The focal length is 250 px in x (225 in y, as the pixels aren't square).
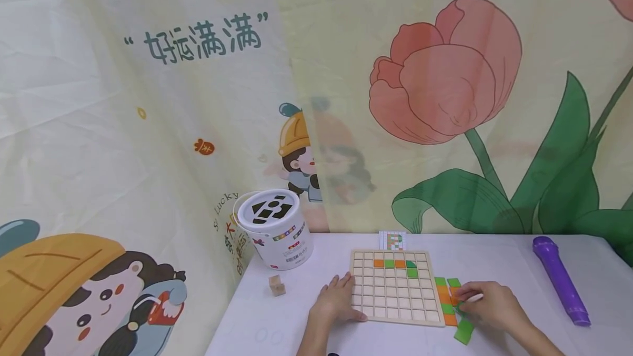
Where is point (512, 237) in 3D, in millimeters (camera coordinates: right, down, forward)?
(566, 193, 707)

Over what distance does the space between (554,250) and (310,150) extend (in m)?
0.68

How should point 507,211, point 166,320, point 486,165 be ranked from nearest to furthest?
1. point 166,320
2. point 486,165
3. point 507,211

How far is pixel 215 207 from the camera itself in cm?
78.6

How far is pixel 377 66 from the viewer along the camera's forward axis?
0.50 metres

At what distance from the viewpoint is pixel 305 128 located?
0.65m

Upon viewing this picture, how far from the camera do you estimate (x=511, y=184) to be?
63.5cm

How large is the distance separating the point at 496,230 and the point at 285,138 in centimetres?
70.0

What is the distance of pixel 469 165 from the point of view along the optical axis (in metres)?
0.62

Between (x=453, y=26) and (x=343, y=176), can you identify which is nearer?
(x=453, y=26)

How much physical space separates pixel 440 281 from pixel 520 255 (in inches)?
9.29

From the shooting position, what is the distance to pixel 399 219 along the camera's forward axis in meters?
0.76

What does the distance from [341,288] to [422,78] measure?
1.824ft

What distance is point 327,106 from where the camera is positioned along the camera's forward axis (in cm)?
58.3

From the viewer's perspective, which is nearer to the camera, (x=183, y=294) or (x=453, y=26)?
(x=453, y=26)

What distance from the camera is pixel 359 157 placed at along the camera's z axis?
0.65 m

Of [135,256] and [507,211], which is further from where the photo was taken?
[507,211]

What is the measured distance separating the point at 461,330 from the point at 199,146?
833 mm

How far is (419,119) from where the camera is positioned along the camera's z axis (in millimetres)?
563

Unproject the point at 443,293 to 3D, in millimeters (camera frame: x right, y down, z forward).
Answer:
(313, 316, 605)

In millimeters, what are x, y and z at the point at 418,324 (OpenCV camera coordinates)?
(234, 372, 559)

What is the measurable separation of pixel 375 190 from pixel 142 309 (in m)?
0.60

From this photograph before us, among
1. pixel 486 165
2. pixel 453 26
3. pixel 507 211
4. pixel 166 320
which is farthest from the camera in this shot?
pixel 507 211
